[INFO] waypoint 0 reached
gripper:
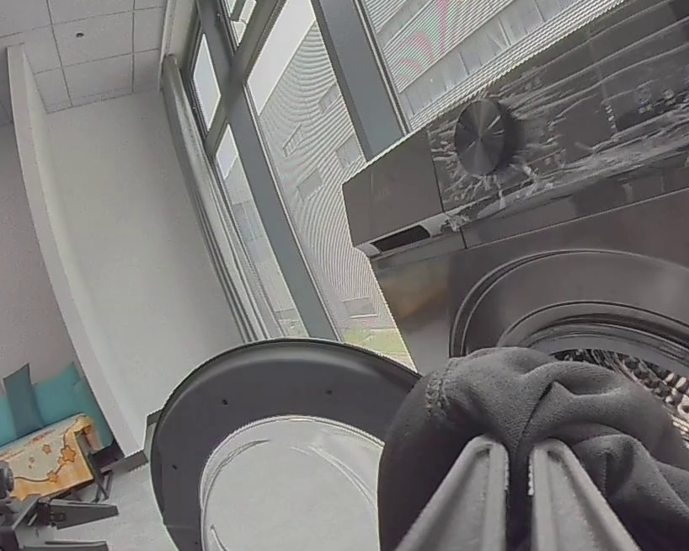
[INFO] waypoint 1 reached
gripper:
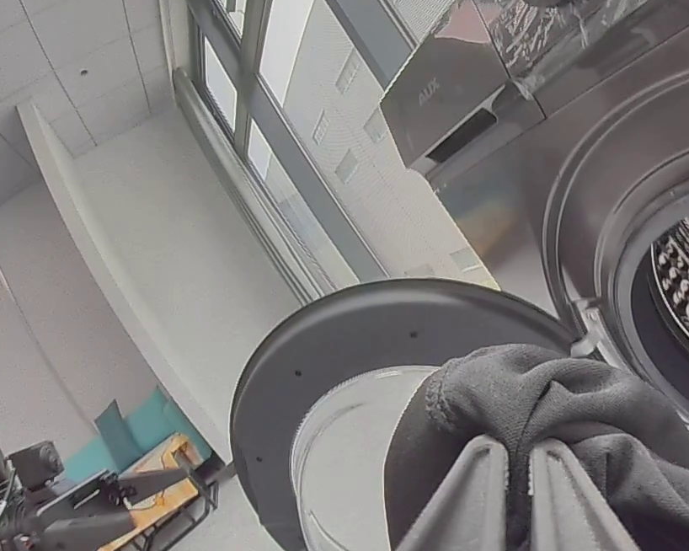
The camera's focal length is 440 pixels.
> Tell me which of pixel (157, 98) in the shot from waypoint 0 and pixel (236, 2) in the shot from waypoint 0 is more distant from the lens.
pixel (157, 98) in the shot from waypoint 0
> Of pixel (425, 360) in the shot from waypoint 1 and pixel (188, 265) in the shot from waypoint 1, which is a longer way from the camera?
pixel (188, 265) in the shot from waypoint 1
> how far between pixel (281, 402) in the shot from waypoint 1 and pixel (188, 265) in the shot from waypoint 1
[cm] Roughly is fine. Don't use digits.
three hundred eighty centimetres
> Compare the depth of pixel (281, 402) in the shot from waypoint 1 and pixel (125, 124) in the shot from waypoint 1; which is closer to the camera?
pixel (281, 402) in the shot from waypoint 1
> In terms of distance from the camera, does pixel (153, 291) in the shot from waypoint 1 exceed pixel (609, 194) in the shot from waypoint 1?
yes
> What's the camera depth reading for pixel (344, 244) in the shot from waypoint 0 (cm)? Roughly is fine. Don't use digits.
two hundred twenty-eight centimetres
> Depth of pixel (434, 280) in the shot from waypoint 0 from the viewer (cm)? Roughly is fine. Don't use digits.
forty-seven centimetres
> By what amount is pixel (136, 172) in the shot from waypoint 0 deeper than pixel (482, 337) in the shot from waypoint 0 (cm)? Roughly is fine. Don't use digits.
three hundred fifty-six centimetres
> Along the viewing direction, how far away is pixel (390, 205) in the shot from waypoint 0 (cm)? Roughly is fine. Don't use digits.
forty-eight centimetres
